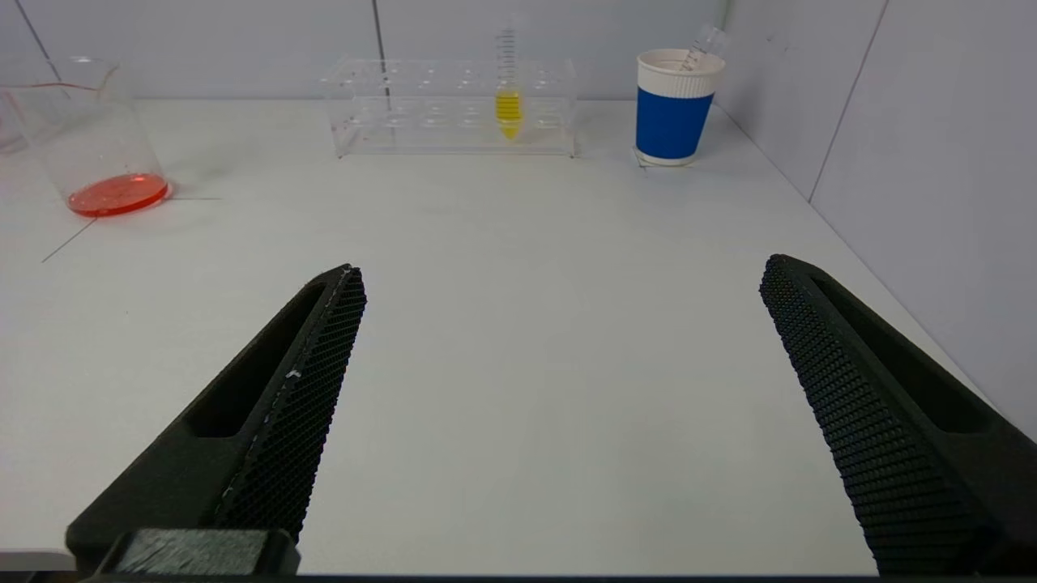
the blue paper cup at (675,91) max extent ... 0.111 meters
